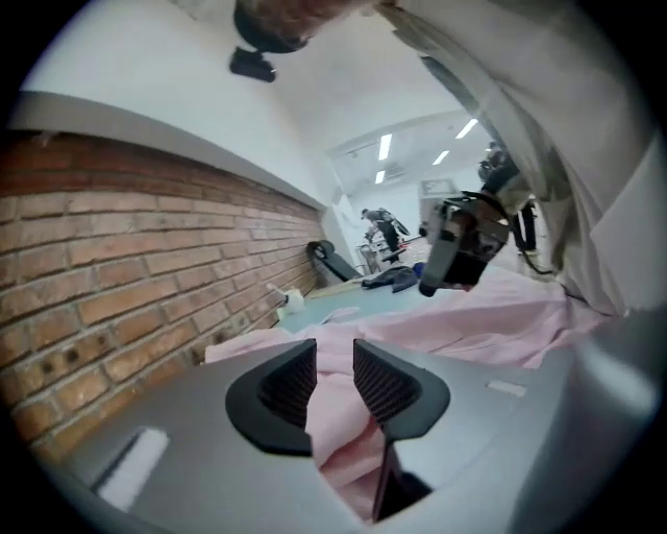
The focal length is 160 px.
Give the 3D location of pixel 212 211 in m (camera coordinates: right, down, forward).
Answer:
(-0.426, -0.190, 0.461)

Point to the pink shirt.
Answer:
(501,322)

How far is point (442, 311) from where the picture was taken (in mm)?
253

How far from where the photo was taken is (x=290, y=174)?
0.919 meters

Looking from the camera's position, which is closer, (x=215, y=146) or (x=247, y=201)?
(x=215, y=146)

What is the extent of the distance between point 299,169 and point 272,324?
117.6 centimetres

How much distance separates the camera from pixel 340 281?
132.6 cm

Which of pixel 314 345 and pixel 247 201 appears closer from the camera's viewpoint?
pixel 314 345

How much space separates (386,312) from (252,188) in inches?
33.31

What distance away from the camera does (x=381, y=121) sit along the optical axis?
4.881 feet

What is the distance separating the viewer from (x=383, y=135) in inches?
64.19

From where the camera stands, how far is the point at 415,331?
262mm

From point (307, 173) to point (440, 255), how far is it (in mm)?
1519

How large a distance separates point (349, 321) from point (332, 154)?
219.6cm

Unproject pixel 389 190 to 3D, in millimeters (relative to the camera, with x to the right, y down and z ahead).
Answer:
(1833, -2424, 4661)

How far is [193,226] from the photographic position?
14.92 inches

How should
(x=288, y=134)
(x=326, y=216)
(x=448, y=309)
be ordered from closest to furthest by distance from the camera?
(x=448, y=309)
(x=288, y=134)
(x=326, y=216)

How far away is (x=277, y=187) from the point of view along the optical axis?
864mm
